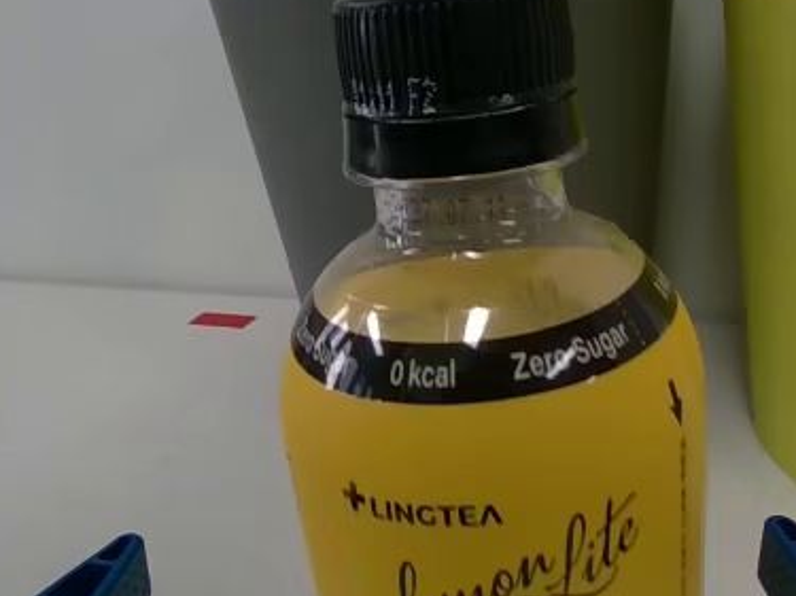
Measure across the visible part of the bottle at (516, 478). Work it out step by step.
Actual size ≈ 5.7 cm
Opposite edges: (291, 478), (703, 478)
Apparent size = 703 − 291 = 412 px
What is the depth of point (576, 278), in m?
0.105
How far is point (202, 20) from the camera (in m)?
0.518
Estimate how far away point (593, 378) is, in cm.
10.0
